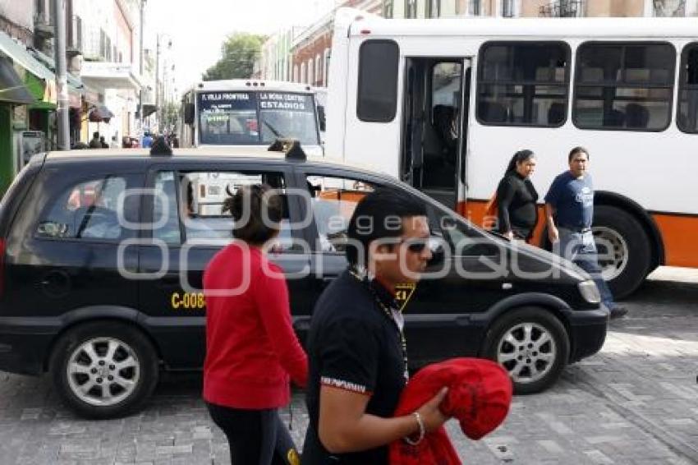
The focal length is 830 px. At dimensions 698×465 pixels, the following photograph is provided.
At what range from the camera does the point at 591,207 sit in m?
7.85

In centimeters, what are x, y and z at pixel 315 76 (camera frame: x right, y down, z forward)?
(-209, -977, 5188)

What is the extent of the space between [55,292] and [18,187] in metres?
0.69

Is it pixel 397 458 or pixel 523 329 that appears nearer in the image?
pixel 397 458

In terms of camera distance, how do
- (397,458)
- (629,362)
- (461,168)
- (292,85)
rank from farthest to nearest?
(292,85) > (461,168) > (629,362) > (397,458)

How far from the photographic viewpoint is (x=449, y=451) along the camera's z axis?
89.9 inches

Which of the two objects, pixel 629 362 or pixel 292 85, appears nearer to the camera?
pixel 629 362

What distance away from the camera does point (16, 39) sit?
17.2 metres

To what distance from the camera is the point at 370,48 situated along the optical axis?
9711 millimetres

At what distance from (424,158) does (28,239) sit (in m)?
6.11

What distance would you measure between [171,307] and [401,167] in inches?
199

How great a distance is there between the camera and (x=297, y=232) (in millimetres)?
5387

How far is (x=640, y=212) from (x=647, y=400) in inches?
138

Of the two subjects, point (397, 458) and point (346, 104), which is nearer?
point (397, 458)

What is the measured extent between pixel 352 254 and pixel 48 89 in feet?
50.4

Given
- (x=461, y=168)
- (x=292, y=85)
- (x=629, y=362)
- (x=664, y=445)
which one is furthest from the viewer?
(x=292, y=85)

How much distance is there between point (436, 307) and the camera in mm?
5613

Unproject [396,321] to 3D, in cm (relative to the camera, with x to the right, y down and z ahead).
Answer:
(13, 25, 228)

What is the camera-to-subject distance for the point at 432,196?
382 inches

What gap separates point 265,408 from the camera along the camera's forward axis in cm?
322

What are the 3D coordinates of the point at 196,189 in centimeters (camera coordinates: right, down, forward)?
(-101, -28, 546)

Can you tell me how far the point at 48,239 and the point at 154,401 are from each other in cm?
137

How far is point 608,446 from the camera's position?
501 cm
